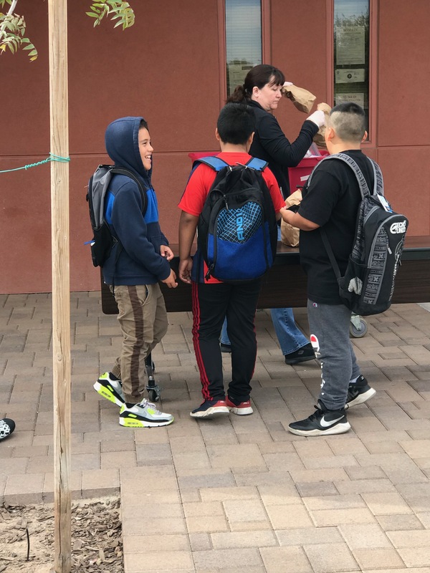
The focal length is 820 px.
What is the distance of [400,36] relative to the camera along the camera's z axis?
809 centimetres

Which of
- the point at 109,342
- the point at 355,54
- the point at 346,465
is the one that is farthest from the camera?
the point at 355,54

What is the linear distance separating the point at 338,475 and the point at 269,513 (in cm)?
54

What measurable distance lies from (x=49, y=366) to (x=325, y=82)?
13.4 ft

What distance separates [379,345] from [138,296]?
2.45 m

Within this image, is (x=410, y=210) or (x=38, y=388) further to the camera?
(x=410, y=210)

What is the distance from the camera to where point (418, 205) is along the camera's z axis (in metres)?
8.34

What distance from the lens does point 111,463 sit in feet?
14.0

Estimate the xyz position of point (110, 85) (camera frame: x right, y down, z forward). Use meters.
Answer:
(-1.01, -1.93, 7.91)

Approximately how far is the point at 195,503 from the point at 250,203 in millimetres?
1631

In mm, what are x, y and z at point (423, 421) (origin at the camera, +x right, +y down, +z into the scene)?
(1210, 782, 4777)

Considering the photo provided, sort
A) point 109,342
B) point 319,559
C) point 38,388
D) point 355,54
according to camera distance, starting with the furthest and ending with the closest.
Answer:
1. point 355,54
2. point 109,342
3. point 38,388
4. point 319,559

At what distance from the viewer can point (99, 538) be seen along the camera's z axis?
3580 mm

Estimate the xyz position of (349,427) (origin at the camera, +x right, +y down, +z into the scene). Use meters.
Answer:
(0.75, 0.80, 4.63)

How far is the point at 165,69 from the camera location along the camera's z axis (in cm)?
793

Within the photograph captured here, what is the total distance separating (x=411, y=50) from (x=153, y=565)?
6320mm

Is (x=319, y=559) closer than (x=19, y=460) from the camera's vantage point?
Yes

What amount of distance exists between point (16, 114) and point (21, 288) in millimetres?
1680

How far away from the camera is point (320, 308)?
14.8ft

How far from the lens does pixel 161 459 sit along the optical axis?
169 inches

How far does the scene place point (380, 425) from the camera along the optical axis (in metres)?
4.74

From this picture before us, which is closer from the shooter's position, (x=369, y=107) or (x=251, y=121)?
(x=251, y=121)

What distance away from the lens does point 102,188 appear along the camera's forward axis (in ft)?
14.6
